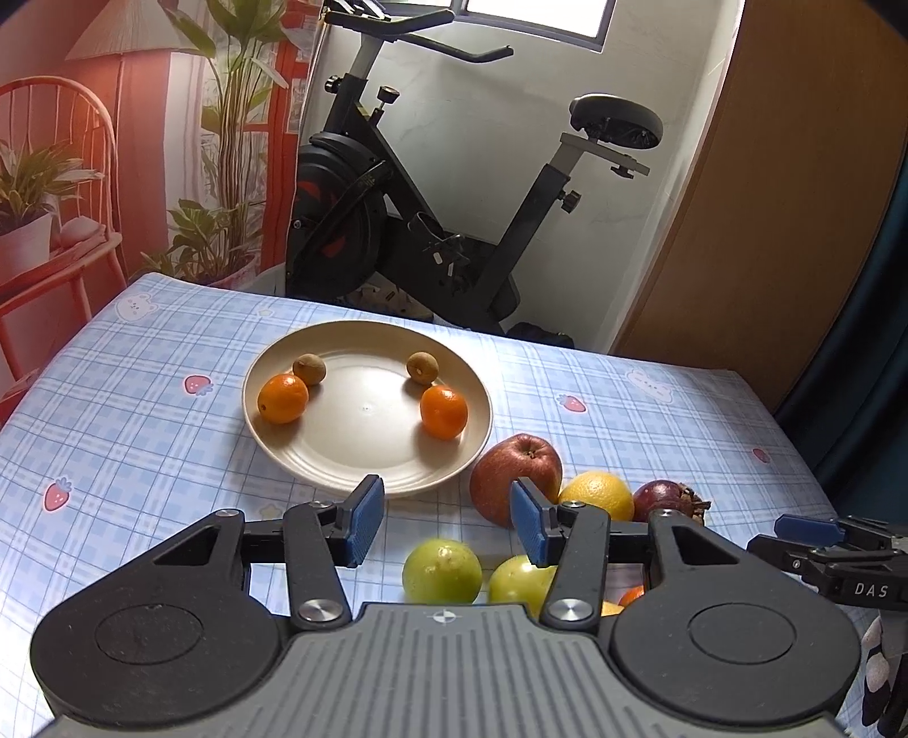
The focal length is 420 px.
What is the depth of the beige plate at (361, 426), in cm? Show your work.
Real size ≈ 19.3 cm
Edges: (243, 403), (491, 412)
Size in pixels = sqrt((491 - 243)^2 + (412 - 403)^2) = 248 px
Distance from the camera = focal length * real size / size in pixels = 420 * 19.3 / 248 = 32.7 cm
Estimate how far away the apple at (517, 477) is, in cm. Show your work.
Real size ≈ 6.4 cm
Edges: (473, 503), (557, 455)
Size in pixels = sqrt((557 - 473)^2 + (503 - 455)^2) = 97 px
Distance from the camera = focal length * real size / size in pixels = 420 * 6.4 / 97 = 27.7 cm
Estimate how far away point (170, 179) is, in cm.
64.6
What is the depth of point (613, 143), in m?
0.752
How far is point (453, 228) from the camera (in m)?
1.290
